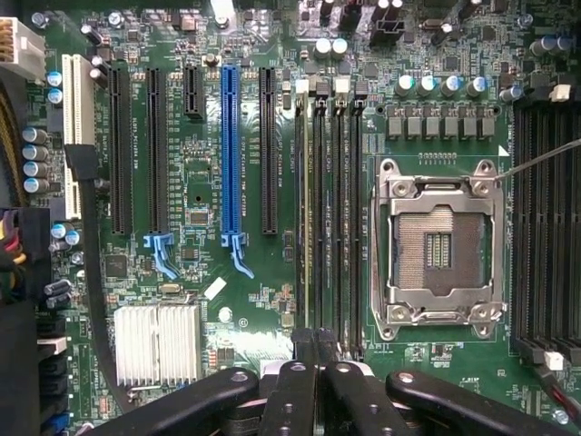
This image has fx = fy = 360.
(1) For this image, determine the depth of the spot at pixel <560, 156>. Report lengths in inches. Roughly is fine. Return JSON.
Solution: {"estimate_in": 8}
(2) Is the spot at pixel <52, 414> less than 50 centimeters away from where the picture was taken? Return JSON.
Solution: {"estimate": true}
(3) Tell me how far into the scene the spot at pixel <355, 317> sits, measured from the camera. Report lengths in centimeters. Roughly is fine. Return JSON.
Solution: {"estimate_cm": 20}
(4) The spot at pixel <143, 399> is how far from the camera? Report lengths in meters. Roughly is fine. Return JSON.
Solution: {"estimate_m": 0.20}
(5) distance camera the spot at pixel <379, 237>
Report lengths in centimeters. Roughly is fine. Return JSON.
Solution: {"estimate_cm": 20}
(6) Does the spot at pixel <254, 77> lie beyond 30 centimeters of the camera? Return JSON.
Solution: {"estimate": false}
